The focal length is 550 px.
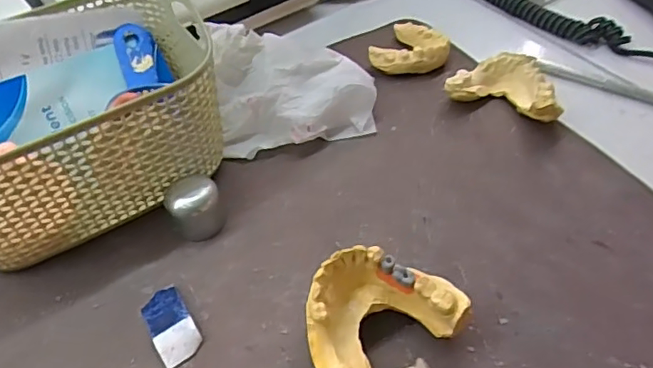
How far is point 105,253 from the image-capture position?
0.306 meters

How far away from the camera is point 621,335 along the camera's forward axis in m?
0.268

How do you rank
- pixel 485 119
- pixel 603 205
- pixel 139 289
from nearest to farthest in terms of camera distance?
pixel 139 289
pixel 603 205
pixel 485 119

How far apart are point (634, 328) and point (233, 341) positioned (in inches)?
7.75

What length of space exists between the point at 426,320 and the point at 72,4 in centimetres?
27.2

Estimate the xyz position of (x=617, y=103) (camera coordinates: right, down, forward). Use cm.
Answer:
(20.2, -5.6, 38.3)

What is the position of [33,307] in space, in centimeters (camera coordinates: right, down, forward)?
(-15.1, 6.4, 28.5)

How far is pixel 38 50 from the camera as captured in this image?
328 mm

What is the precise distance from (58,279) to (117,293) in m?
0.035

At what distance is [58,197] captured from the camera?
273 millimetres

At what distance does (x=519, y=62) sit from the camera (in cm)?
37.5

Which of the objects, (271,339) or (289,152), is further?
(289,152)

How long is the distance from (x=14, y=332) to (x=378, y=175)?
0.214 m

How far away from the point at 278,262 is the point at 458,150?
0.137 m

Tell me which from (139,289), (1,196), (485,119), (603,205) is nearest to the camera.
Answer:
(1,196)

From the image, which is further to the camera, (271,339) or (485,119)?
(485,119)

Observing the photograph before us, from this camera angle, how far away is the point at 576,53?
0.423 meters

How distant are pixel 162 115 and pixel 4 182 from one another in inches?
3.02

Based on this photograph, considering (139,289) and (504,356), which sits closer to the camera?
(504,356)

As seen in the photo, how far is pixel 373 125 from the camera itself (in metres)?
0.366

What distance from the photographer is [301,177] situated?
0.339 m

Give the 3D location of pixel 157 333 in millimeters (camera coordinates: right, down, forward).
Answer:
(-83, 73, 270)

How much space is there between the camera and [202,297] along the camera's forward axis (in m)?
0.287
